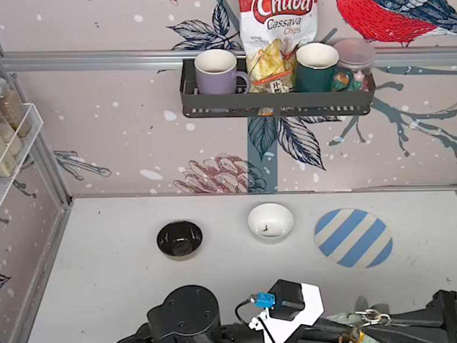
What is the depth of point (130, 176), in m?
1.23
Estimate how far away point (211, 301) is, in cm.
42.8
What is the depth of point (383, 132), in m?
1.17
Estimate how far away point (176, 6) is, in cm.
89.3
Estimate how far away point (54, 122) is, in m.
1.08
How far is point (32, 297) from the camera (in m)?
1.08
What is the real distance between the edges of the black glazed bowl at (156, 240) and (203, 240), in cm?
11.5
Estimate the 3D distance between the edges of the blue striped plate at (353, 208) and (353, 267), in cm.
18.4
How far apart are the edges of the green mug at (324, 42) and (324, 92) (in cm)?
9.8
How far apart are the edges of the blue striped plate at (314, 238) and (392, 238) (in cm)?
20.7
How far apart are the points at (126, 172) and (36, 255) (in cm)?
32.8
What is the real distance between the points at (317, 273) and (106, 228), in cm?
58.6
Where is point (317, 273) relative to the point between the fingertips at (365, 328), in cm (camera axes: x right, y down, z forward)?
4.9, 0.2, 60.7
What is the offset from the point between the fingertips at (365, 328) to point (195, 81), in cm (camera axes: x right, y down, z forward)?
-23.2, -40.6, 39.3
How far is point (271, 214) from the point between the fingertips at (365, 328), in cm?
67.7
